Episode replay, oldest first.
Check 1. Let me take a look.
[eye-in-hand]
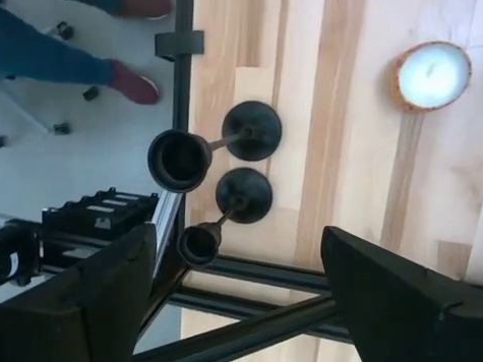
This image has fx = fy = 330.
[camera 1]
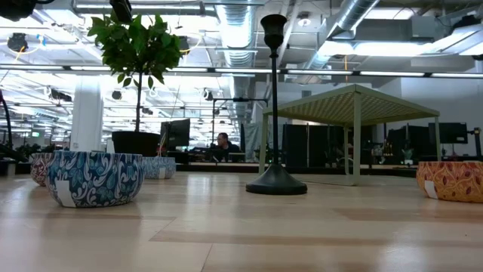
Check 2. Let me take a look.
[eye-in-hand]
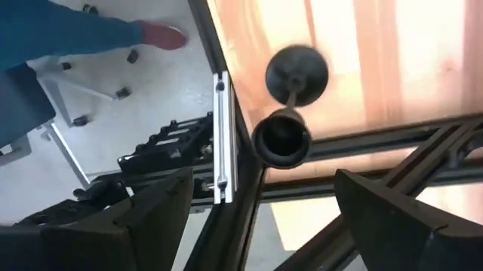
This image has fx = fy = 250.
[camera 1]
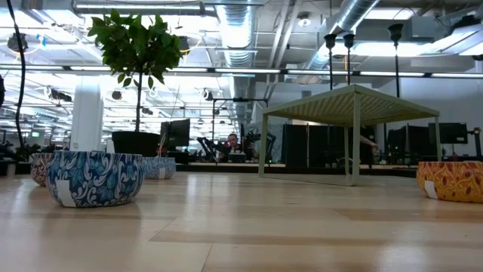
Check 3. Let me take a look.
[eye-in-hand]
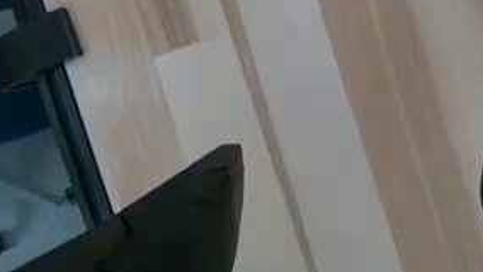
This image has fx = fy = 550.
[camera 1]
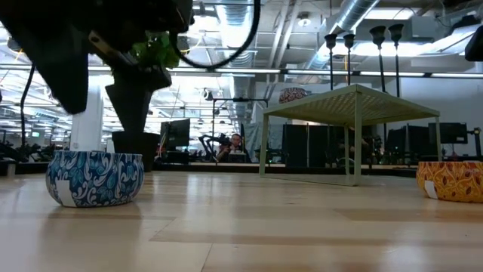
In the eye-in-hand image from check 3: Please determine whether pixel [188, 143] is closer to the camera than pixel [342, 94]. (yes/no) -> No.
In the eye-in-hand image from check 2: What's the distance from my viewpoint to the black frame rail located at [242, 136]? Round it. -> 31 cm.
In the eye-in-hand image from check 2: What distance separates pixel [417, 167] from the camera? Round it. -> 21 cm.
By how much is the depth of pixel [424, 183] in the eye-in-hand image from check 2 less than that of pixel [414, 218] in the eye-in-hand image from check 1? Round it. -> 17 cm.
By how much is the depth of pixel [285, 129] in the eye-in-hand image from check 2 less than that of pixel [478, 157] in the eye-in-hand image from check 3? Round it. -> 7 cm.
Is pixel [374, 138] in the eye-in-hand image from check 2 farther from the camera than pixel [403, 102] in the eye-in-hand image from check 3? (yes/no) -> Yes.
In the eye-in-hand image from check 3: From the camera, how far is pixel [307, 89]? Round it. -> 24 cm.
